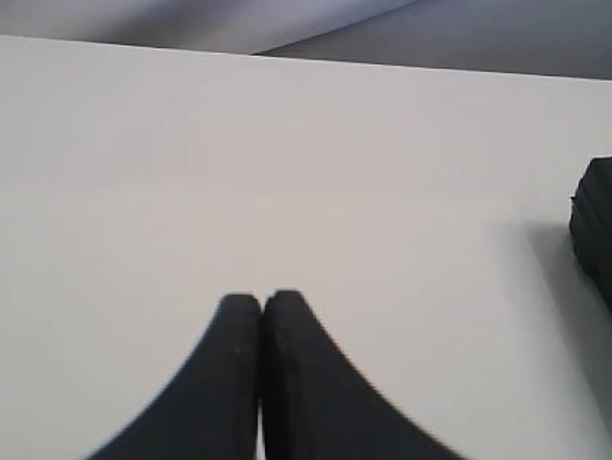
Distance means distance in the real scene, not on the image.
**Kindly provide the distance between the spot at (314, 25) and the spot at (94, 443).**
718 mm

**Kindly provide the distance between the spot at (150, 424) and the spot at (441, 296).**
359 mm

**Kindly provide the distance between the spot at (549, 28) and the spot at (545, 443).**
715 mm

